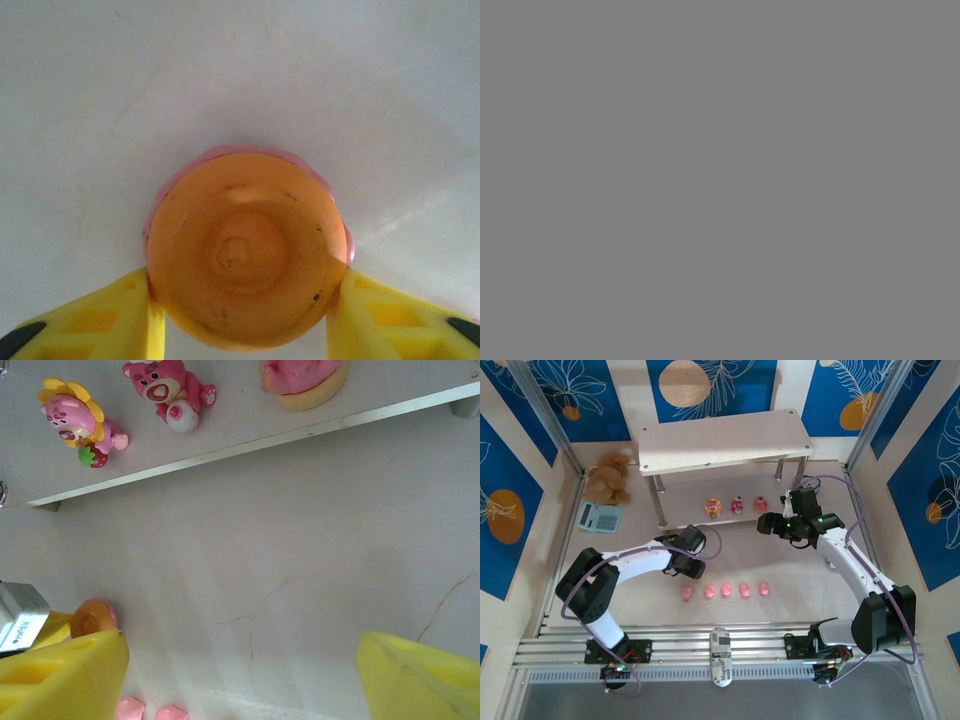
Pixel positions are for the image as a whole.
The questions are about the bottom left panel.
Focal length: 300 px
### Given the wrist camera frame, should the end effector be moved up or down to point directly at the pink bear at pixel (x=168, y=394)?
up

### Must the end effector translate rightward to align with the pink bear at pixel (x=168, y=394)?
no

### Question for the scene: gripper goes 9.6 cm ahead in its facing direction — is the pink bear at pixel (x=168, y=394) still beyond it?
yes

